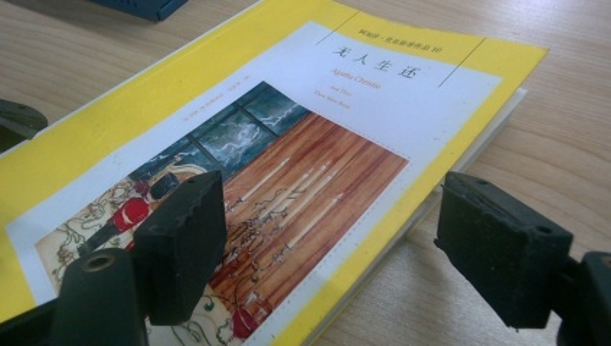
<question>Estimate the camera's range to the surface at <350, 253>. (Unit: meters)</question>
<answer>0.088 meters</answer>
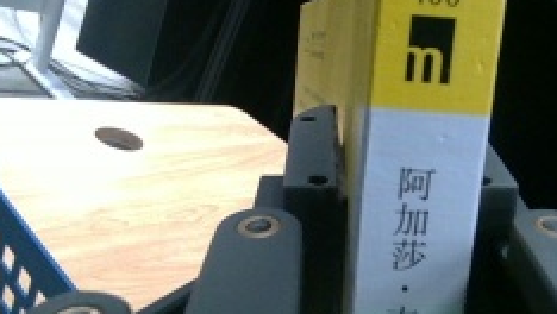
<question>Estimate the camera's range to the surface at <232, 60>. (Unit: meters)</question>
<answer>1.748 meters</answer>
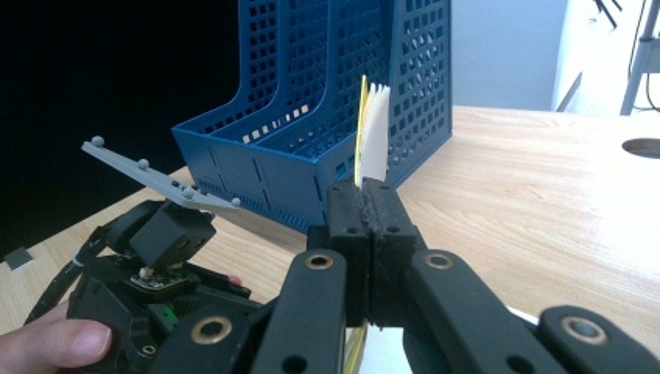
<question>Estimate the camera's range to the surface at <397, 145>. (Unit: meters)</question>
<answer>0.362 meters</answer>
